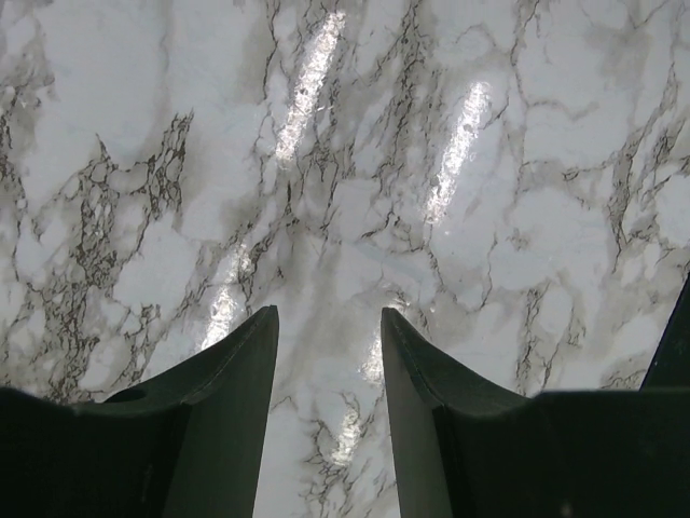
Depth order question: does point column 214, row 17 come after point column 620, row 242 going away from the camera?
no

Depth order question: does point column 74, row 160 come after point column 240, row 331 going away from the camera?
yes

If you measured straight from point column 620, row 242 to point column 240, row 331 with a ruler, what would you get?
0.305 m

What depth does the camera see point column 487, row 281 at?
0.298 m

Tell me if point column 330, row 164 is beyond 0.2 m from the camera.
yes

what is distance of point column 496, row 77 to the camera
0.289 m

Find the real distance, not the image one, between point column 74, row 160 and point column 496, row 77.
0.279 m

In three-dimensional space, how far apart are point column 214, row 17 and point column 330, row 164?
0.115 m

